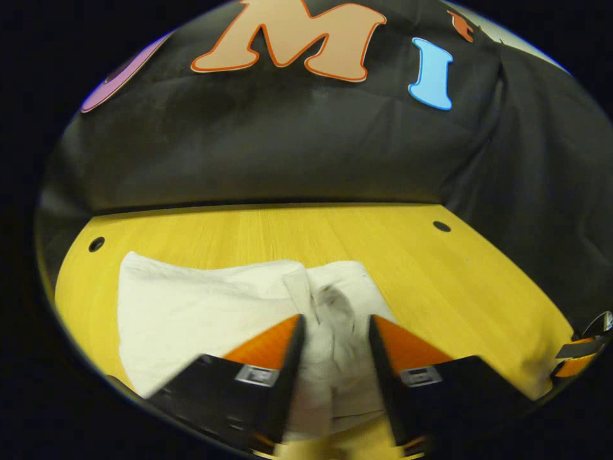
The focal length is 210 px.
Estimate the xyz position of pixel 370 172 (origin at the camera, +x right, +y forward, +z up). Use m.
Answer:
(0.147, 0.447, 0.156)

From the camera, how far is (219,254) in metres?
0.306

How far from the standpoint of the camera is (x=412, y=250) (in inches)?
14.24

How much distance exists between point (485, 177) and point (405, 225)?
0.462m

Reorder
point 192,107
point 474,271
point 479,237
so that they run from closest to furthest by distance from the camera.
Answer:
1. point 192,107
2. point 474,271
3. point 479,237

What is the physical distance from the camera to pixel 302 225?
40.1 centimetres

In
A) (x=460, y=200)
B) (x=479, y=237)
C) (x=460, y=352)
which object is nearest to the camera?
(x=460, y=352)

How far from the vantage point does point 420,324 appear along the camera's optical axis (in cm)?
21.5

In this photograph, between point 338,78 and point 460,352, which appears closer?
point 460,352

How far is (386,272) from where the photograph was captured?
30.3cm

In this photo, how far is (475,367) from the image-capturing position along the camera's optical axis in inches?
1.74

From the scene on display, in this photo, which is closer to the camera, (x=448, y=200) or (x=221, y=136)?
(x=221, y=136)

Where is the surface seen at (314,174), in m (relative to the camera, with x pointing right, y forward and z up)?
(0.014, 0.421, 0.133)

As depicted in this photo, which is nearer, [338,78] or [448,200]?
[338,78]

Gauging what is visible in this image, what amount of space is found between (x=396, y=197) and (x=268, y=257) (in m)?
0.407

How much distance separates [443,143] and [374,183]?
0.836ft

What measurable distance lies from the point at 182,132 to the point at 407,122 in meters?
0.471

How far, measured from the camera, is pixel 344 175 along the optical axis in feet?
1.438

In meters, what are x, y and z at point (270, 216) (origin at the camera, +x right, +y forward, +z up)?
(-0.075, 0.417, 0.031)

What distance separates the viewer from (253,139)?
33.7 cm

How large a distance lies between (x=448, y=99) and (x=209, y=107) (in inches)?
22.10

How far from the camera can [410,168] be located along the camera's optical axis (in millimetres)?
463

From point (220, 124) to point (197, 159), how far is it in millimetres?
86
